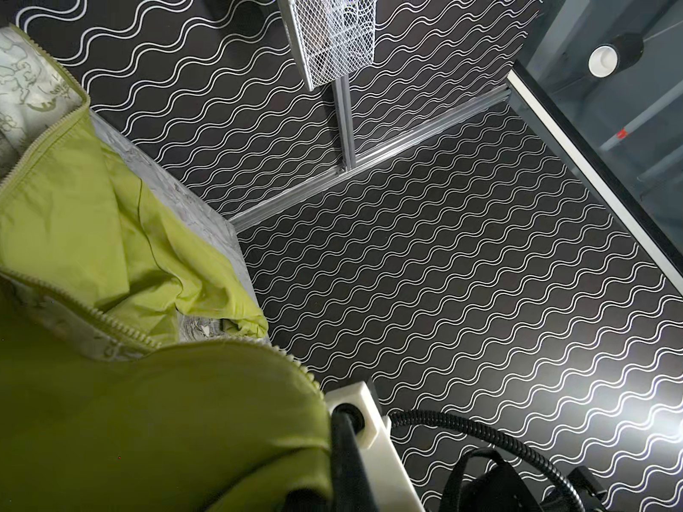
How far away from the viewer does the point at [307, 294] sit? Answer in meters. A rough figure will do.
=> Estimated at 0.80 meters.
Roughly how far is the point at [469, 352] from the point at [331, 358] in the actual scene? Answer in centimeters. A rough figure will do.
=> About 34 centimeters apart.
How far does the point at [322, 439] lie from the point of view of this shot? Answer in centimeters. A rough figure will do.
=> Depth: 8 centimeters.
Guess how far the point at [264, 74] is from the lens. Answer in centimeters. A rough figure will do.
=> Looks like 53 centimeters.
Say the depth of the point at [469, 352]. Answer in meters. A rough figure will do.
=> The depth is 0.72 meters.
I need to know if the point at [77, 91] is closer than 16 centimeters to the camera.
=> Nope
